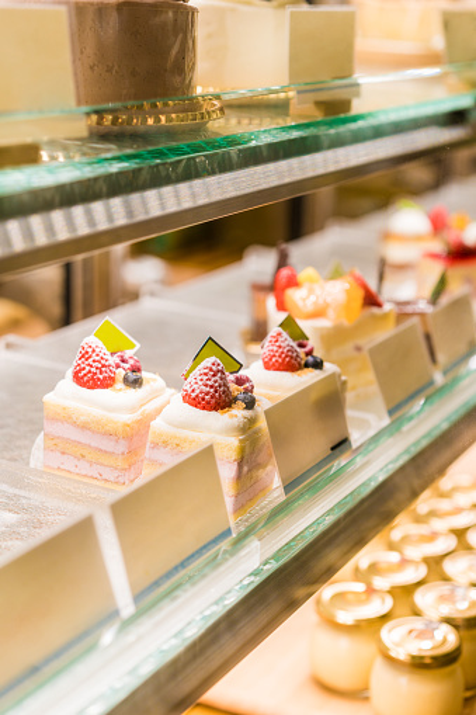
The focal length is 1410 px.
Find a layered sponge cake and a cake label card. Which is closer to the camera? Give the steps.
Layered sponge cake: pixel (222, 427), depth ≈ 75.2 cm
Cake label card: pixel (170, 517), depth ≈ 65.8 cm
Depths: 65.8 < 75.2
Closer to the camera: cake label card
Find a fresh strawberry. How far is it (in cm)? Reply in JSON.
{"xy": [93, 365], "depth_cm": 78.9}
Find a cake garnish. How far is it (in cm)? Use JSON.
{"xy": [215, 353], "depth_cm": 78.9}
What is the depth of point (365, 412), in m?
0.879
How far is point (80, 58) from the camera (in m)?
0.659
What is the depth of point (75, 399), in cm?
79.3
